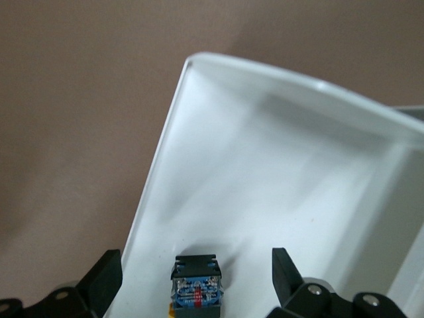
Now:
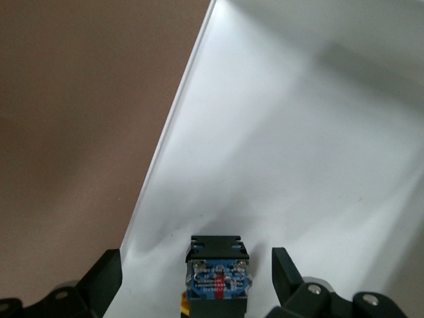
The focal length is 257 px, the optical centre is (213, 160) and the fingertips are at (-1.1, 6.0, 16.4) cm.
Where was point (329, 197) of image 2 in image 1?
[286, 220]
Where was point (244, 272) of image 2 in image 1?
[216, 286]
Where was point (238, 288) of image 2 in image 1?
[213, 298]
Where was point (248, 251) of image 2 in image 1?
[221, 267]
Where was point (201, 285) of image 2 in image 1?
[183, 297]
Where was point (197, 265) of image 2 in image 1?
[179, 282]
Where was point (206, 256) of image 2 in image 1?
[186, 274]
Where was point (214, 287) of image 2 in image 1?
[193, 298]
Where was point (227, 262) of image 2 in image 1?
[203, 278]
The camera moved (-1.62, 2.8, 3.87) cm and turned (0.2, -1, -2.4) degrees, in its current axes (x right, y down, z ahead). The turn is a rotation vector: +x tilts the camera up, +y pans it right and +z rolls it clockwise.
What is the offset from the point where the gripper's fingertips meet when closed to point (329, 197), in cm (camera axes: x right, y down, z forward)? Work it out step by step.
In image 1: (286, 220)
Lens distortion: small
Without the rotation = (286, 220) rotated by (-0.2, 1, 2.4) degrees = (288, 224)
Shift in x = 288 - 329 = -41 px
Pixels from centre = 288 - 213 = 75 px
Depth = (focal length * move right - pixels from centre * move ahead) / shift = (257 * (-1.62) - 75 * 3.87) / (-41) = (-416.34 - 290.25) / (-41) = -706.59 / (-41) = 17.2 cm
Right of the camera = (x - centre x) * depth / focal length = (329 - 213) * 17.2 / 257 = 7.8 cm
Down from the camera = (y - centre y) * depth / focal length = (197 - 160) * 17.2 / 257 = 2.5 cm
Offset = (right, down, depth) - fingertips = (7.8, 2.5, 17.2) - (-1.1, 6.0, 16.4) = (8.9, -3.5, 0.8) cm
If I closed now, would that point be between the fingertips? no
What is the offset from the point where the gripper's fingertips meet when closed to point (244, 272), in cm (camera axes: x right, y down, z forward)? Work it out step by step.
In image 1: (216, 286)
Lens distortion: small
Without the rotation = (216, 286) rotated by (-0.2, 1, 2.4) degrees = (215, 287)
Shift in x = 215 - 244 = -29 px
Pixels from centre = 215 - 213 = 2 px
Depth = (focal length * move right - pixels from centre * move ahead) / shift = (257 * (-1.62) - 2 * 3.87) / (-29) = (-416.34 - 7.74) / (-29) = -424.08 / (-29) = 14.6 cm
Right of the camera = (x - centre x) * depth / focal length = (244 - 213) * 14.6 / 257 = 1.8 cm
Down from the camera = (y - centre y) * depth / focal length = (272 - 160) * 14.6 / 257 = 6.4 cm
Offset = (right, down, depth) - fingertips = (1.8, 6.4, 14.6) - (-1.1, 6.0, 16.4) = (2.9, 0.4, -1.8) cm
If I closed now, would that point be between the fingertips? maybe
